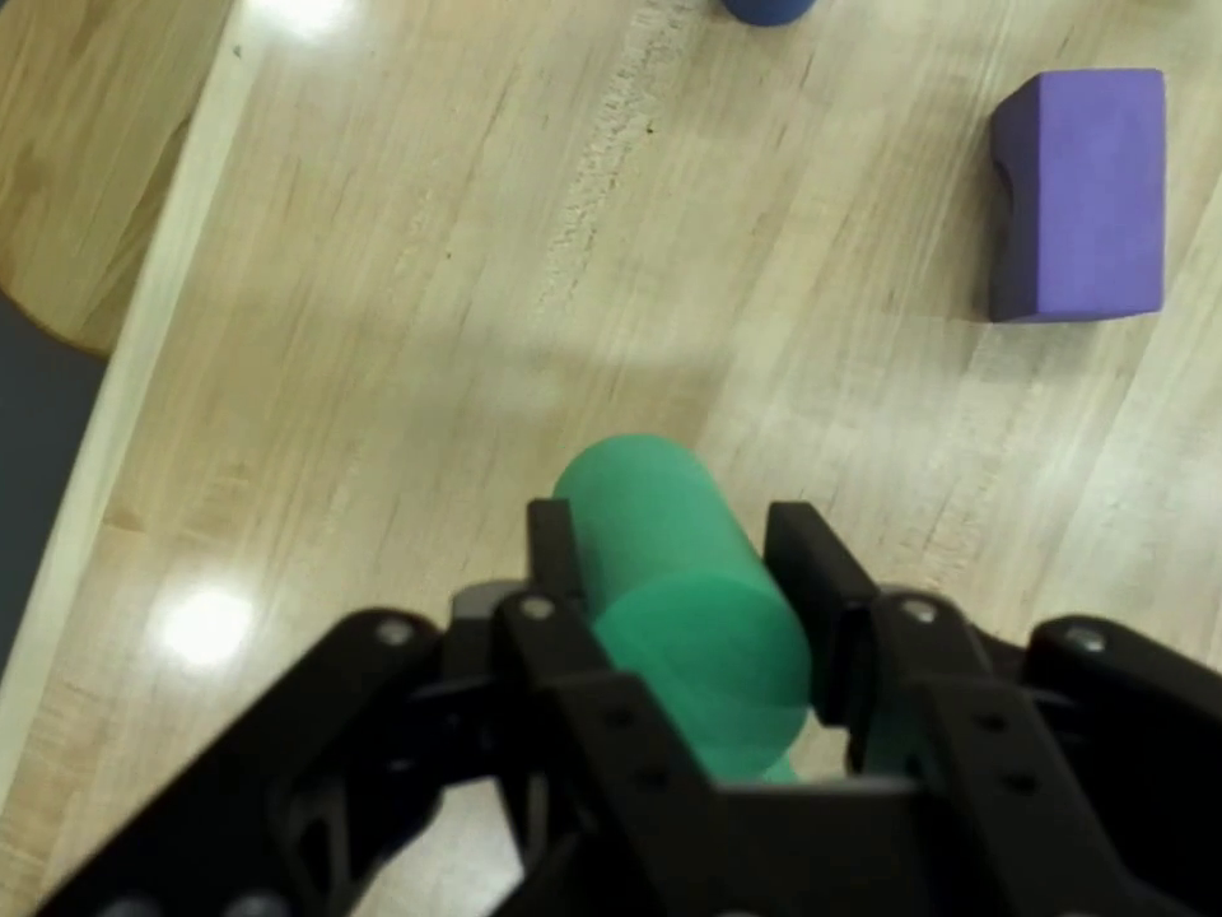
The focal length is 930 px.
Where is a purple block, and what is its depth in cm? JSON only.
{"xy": [1097, 198], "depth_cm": 29.5}
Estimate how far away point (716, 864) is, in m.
0.073
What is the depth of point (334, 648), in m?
0.114
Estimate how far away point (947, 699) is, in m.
0.098
